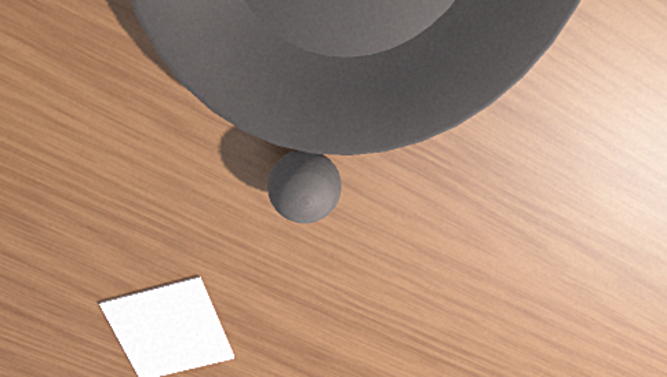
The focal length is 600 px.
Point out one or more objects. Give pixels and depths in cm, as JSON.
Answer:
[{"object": "plate", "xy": [353, 14], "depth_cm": 32.9}, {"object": "tile", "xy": [168, 328], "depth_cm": 40.3}, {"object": "ball", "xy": [303, 186], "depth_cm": 32.7}]

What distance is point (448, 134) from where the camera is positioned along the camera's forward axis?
0.368 metres

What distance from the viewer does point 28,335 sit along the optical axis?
39.7 centimetres

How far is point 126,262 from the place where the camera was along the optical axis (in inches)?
14.98

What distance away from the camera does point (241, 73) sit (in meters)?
0.325

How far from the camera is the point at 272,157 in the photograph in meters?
0.362

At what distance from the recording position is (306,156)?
335mm

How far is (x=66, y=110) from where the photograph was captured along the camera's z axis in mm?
335

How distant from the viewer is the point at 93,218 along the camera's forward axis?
14.36 inches

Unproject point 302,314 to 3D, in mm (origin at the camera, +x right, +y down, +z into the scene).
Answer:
(-22, 88, 413)
